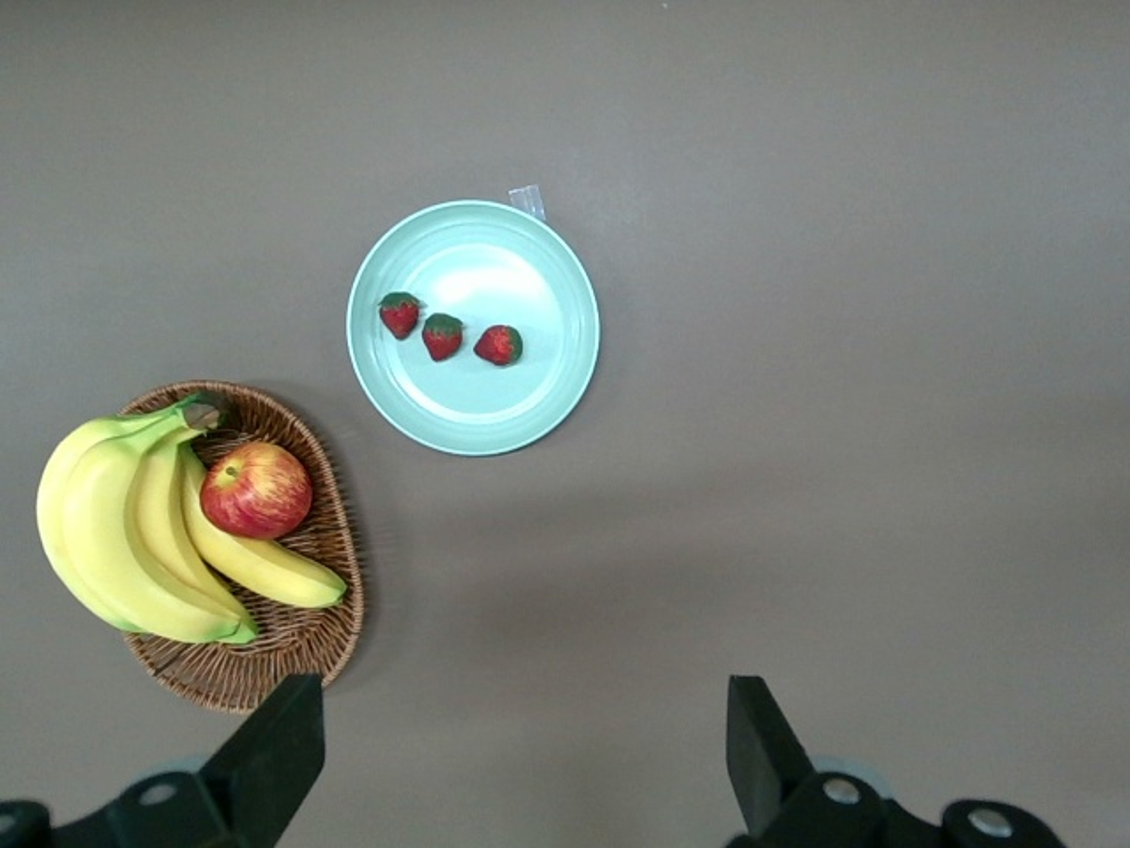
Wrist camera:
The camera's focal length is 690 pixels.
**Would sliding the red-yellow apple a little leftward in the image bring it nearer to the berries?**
no

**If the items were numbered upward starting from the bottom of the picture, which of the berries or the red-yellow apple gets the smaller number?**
the red-yellow apple

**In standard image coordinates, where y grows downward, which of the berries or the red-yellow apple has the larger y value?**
the red-yellow apple

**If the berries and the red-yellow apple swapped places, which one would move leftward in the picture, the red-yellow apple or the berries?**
the berries

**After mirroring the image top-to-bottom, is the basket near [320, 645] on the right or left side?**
left

